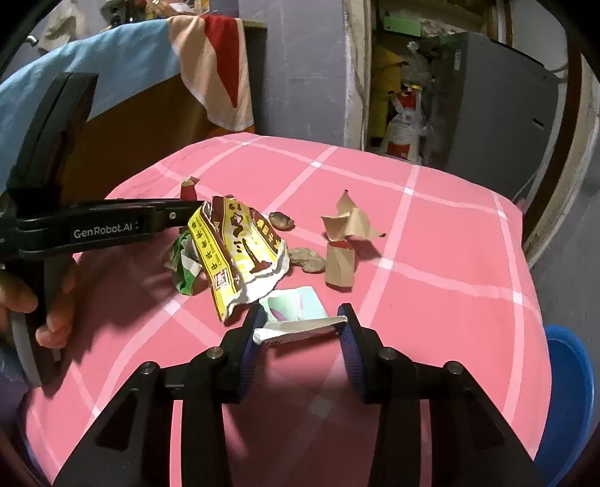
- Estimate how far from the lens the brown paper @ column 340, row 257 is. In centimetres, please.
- 12.8 centimetres
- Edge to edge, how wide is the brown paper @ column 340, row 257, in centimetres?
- 1.6 centimetres
